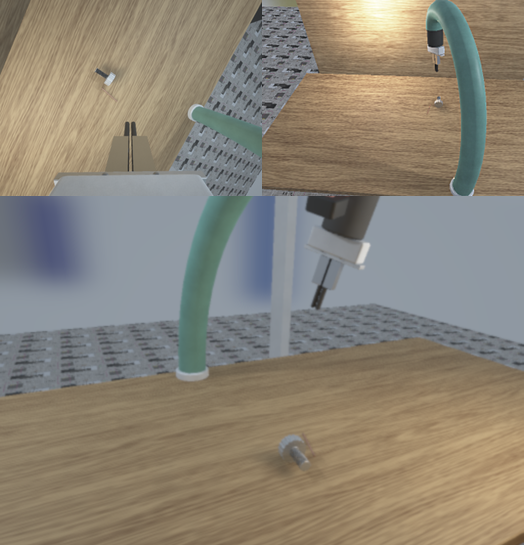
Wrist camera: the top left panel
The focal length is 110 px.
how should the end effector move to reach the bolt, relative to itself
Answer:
73 millimetres left; 57 millimetres up; 214 millimetres forward.
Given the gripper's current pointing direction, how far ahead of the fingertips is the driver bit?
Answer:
Roughly 254 millimetres.
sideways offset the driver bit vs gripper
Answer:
79 millimetres left.
